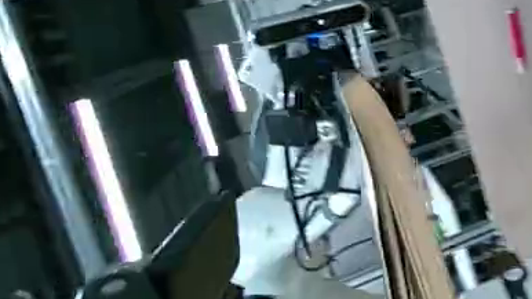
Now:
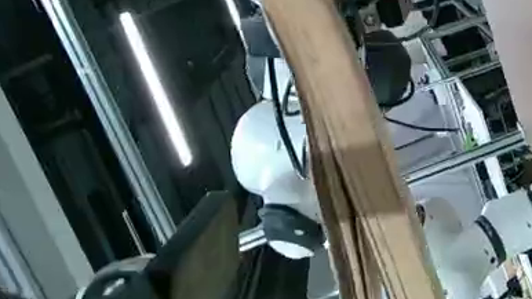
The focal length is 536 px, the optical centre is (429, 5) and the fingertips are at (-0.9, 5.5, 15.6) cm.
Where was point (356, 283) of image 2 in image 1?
out of view
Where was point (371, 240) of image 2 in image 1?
[420, 285]
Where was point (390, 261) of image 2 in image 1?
out of view
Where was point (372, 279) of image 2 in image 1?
out of view
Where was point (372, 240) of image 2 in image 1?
[421, 285]
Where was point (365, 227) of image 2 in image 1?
[414, 272]
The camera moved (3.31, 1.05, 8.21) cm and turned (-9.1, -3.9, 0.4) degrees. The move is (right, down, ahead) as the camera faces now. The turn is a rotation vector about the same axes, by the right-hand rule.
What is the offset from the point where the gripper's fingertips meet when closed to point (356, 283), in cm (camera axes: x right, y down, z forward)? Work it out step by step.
In image 1: out of view, so can't triangulate
Estimated depth ≈ 18.2 cm
Right of the camera = (x − centre x) × depth / focal length = (356 − 429) × 18.2 / 536 = -2.5 cm
Down from the camera = (y − centre y) × depth / focal length = (283 − 5) × 18.2 / 536 = 9.4 cm
Offset = (right, down, depth) − fingertips = (-2.5, 9.4, 18.2) − (-0.9, 5.5, 15.6) = (-1.6, 3.9, 2.6) cm
Between the fingers? no
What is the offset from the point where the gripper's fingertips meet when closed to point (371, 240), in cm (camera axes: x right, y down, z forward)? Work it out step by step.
In image 1: (420, 285)
Lens distortion: small
Corrected for the turn = (420, 285) rotated by (9.1, 3.9, -0.4) degrees = (458, 184)
Parallax in x = 458 − 371 = 87 px
Pixels from centre = 458 − 429 = 29 px
Depth = (focal length × move right − pixels from centre × move ahead) / parallax = (536 × 3.31 − 29 × 8.21) / 87 = (1774.16 − 238.09) / 87 = 1536.07 / 87 = 17.7 cm
Right of the camera = (x − centre x) × depth / focal length = (371 − 429) × 17.7 / 536 = -1.9 cm
Down from the camera = (y − centre y) × depth / focal length = (240 − 5) × 17.7 / 536 = 7.8 cm
Offset = (right, down, depth) − fingertips = (-1.9, 7.8, 17.7) − (-0.9, 5.5, 15.6) = (-1.0, 2.3, 2.1) cm
Between the fingers? no
